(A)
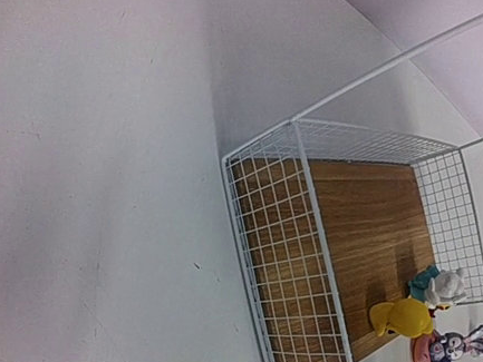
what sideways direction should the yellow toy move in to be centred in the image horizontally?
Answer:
left
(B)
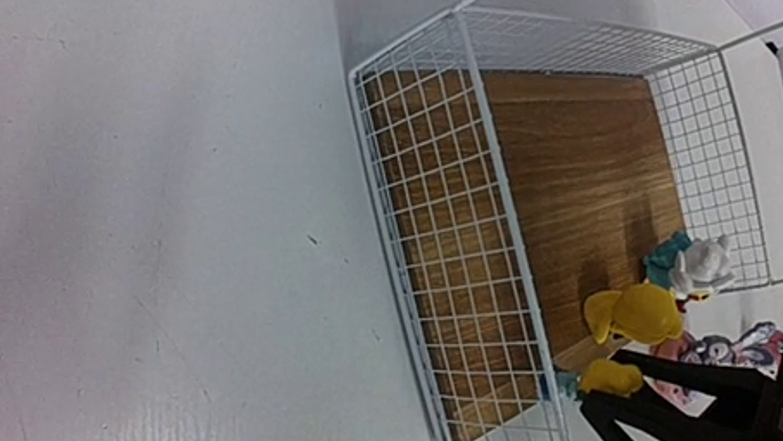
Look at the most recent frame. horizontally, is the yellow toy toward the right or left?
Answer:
right
